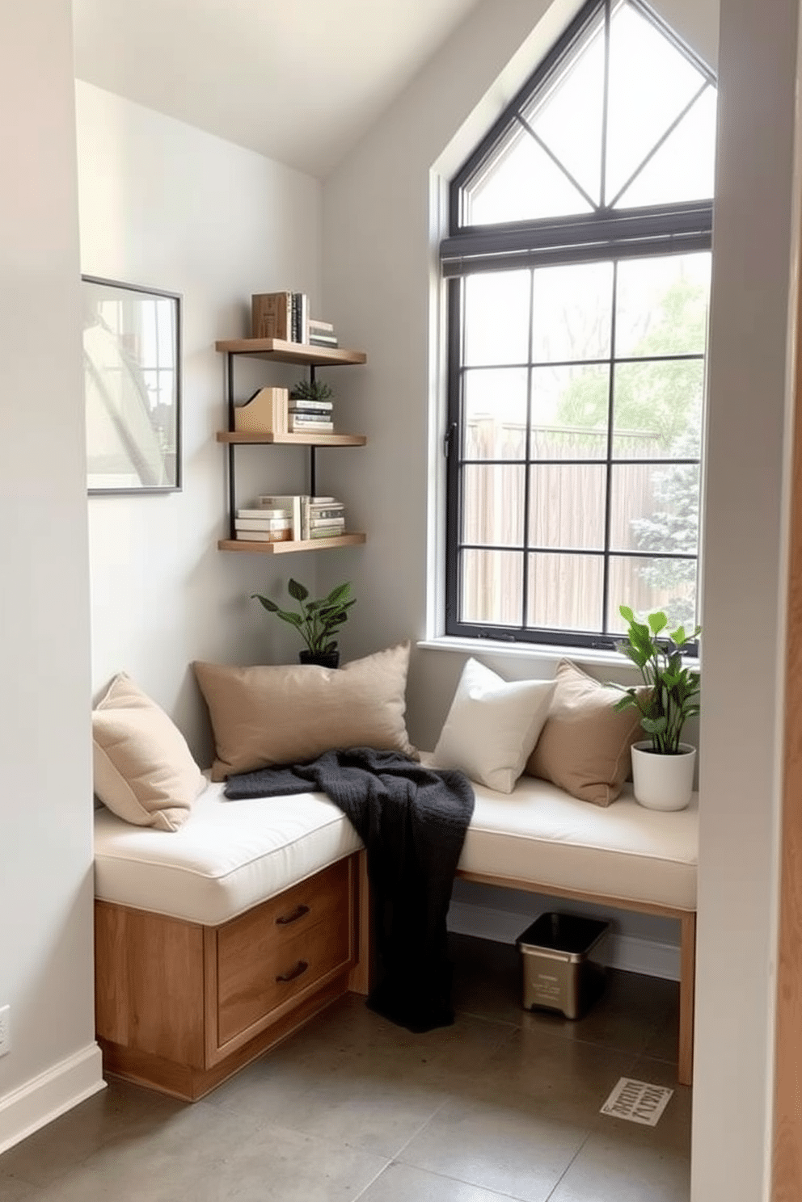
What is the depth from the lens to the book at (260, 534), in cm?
364.8
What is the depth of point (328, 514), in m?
3.896
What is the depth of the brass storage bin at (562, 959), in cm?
325.2
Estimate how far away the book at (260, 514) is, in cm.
365.2
